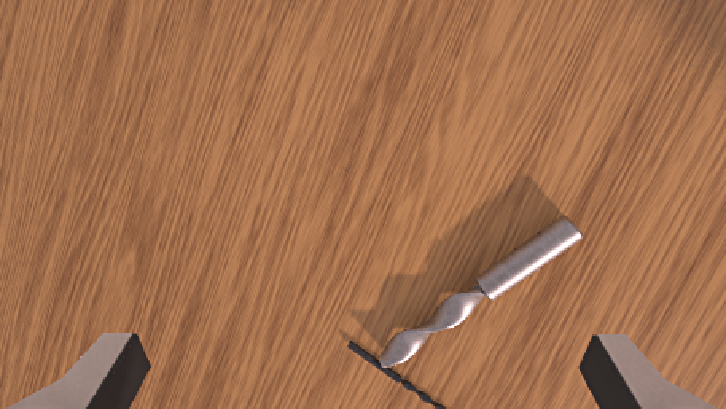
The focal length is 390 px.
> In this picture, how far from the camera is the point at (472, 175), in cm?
15.5 centimetres
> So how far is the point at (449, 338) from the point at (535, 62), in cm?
11.8 centimetres
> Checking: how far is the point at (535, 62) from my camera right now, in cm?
14.3 centimetres
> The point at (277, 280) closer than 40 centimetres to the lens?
Yes
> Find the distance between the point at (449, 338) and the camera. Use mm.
169 millimetres
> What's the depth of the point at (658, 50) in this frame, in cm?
13.3 centimetres
